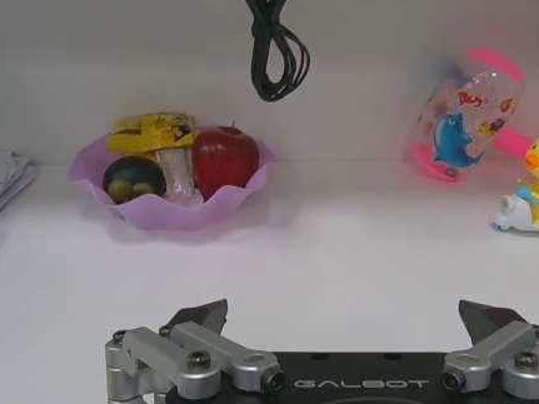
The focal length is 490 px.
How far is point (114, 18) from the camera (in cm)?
55.7
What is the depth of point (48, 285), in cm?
41.9
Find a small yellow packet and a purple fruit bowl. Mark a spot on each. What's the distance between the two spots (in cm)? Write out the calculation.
Small yellow packet: at (135, 134), depth ≈ 53.0 cm
Purple fruit bowl: at (149, 212), depth ≈ 46.9 cm
Difference across the image ≈ 9.0 cm
Depth difference = 53.0 - 46.9 = 6.1 cm
Total distance = √(difference across the image² + depth difference²) = √(9.0² + 6.1²) = 10.9 cm
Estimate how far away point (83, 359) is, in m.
0.35
